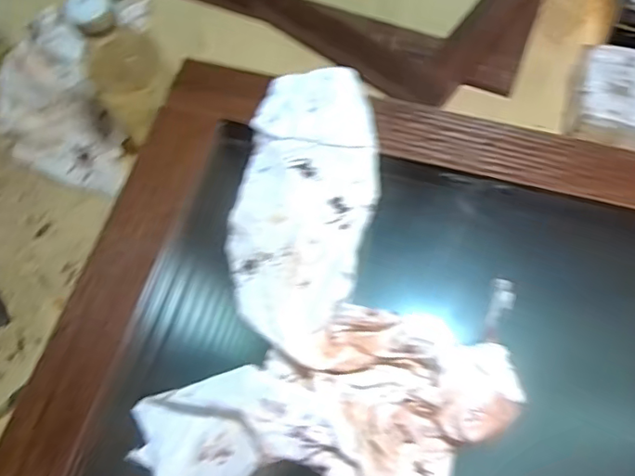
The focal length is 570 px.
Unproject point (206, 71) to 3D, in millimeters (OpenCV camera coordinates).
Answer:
(-83, -125, 427)

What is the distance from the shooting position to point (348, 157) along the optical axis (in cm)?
38.2

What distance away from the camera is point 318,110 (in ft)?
1.27

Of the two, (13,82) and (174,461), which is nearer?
(174,461)

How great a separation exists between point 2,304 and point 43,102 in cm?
23.0

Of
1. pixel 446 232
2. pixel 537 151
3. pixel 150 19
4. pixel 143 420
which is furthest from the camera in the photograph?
pixel 150 19

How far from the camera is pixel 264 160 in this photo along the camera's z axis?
39.8 centimetres

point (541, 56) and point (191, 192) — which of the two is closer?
point (191, 192)

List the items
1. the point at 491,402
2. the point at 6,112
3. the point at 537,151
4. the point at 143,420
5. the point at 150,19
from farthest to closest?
the point at 150,19 > the point at 6,112 > the point at 537,151 > the point at 143,420 > the point at 491,402

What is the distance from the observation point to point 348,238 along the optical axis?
1.160 ft

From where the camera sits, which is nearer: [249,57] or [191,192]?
[191,192]

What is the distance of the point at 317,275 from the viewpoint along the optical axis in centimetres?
35.5

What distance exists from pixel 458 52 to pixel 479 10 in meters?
0.07

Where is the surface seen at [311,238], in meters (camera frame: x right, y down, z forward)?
(-0.004, 0.000, 0.368)

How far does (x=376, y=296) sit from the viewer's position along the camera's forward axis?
52.7 centimetres

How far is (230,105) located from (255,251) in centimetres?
12.6

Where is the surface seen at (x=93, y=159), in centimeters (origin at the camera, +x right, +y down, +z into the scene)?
(-25.8, -9.2, 66.9)

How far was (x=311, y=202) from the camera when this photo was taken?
383 mm

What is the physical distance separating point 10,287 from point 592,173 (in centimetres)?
57.3

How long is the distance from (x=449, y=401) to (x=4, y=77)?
24.70 inches

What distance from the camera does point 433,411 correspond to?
0.30 m

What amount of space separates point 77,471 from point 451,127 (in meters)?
0.32

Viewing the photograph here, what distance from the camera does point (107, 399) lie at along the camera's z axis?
1.158ft
